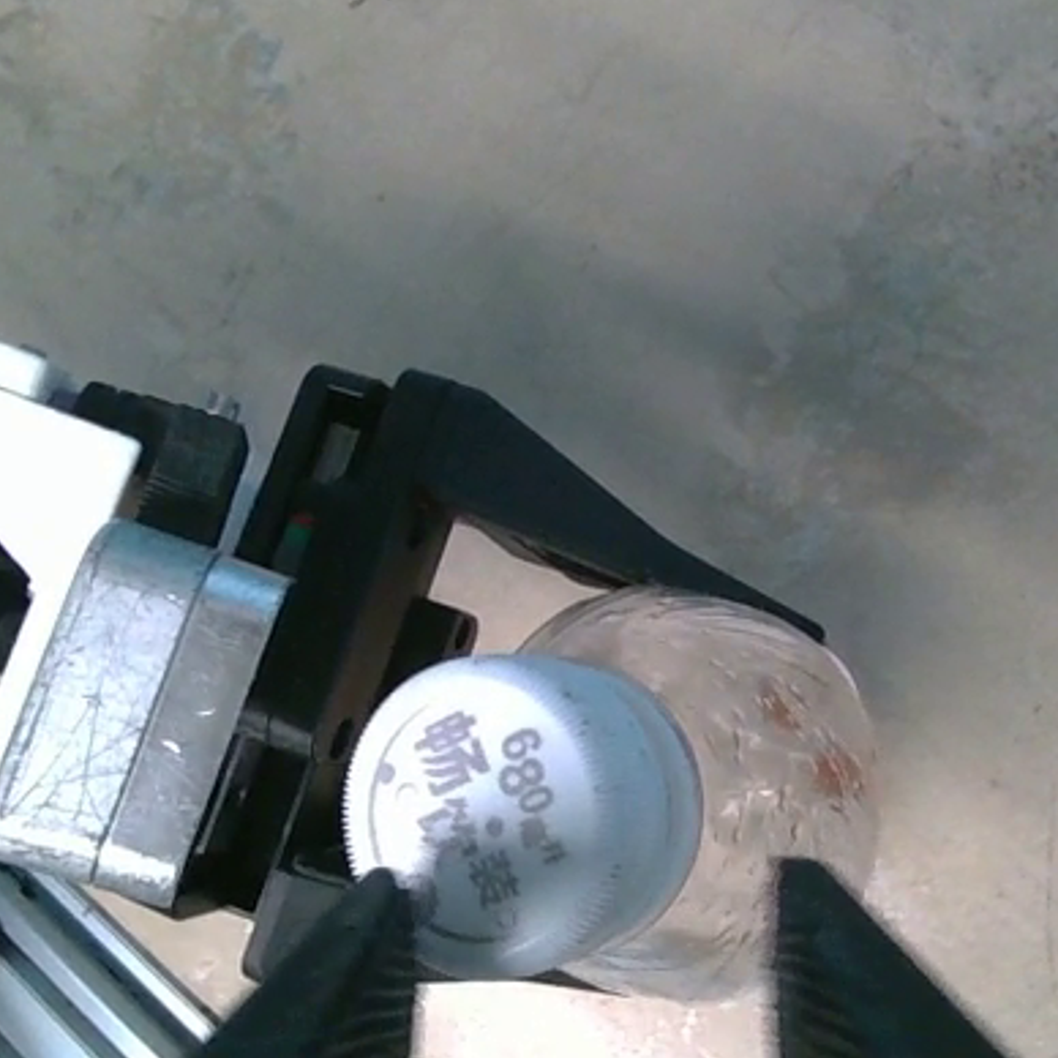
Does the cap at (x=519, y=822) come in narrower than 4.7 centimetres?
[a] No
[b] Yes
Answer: b
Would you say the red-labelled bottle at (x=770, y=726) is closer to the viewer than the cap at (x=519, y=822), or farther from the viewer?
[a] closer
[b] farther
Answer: b
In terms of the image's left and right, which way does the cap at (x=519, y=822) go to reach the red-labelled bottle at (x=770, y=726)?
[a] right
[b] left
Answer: a
